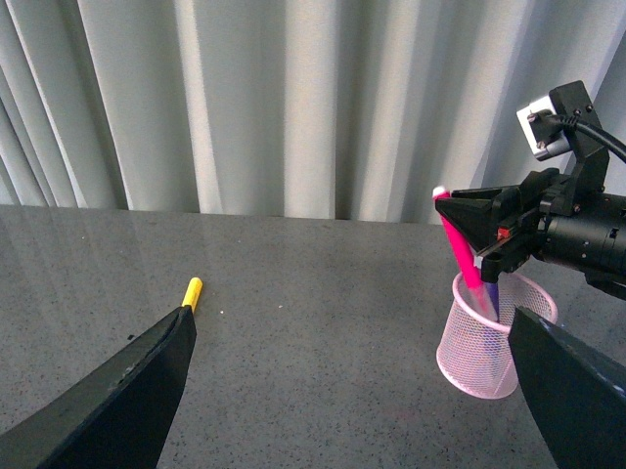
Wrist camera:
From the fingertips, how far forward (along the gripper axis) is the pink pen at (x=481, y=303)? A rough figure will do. About 21 centimetres
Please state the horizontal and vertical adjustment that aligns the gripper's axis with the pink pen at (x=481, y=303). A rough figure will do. 15 centimetres to the right, 16 centimetres down
